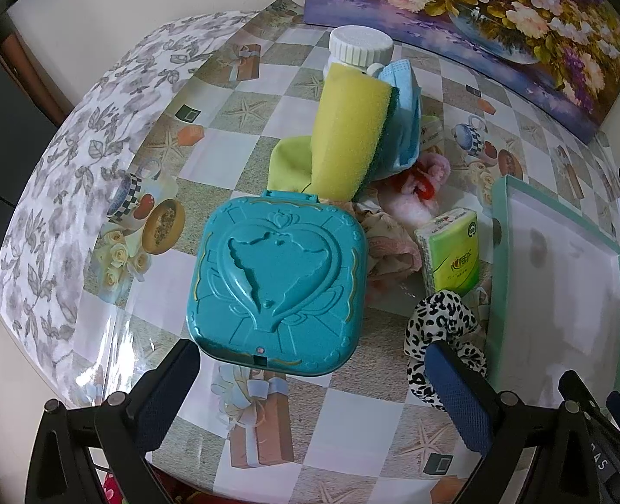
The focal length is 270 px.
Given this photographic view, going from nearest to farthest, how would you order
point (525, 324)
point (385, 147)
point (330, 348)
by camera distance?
1. point (330, 348)
2. point (385, 147)
3. point (525, 324)

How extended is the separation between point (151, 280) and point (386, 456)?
0.792ft

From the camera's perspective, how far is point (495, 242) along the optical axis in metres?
0.200

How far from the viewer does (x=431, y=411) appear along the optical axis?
0.546ft

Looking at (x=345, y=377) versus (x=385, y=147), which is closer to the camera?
(x=385, y=147)

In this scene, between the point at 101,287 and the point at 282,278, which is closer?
the point at 282,278

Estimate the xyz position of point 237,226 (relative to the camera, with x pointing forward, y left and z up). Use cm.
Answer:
(12.1, 3.4, 1.2)

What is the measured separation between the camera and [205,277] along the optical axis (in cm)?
11.5

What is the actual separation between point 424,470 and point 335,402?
104 mm

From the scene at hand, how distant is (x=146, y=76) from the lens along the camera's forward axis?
0.300 meters

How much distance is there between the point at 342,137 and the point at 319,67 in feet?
0.793

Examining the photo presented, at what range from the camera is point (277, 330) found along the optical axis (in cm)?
10.8

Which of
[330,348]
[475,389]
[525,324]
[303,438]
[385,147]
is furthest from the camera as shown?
[525,324]

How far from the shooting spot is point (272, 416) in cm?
16.8

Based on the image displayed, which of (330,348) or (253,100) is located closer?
(330,348)

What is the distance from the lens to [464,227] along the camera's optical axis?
0.155 meters

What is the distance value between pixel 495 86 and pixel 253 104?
0.378 metres

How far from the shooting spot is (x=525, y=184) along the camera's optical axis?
0.194m

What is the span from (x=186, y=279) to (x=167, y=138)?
154 millimetres

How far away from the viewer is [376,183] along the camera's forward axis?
17.9 cm

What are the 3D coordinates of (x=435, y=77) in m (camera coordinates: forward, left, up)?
(0.282, -0.174, 0.246)

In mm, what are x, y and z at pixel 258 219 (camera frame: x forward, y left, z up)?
(121, 24, 15)

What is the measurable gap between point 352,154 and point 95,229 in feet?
0.880
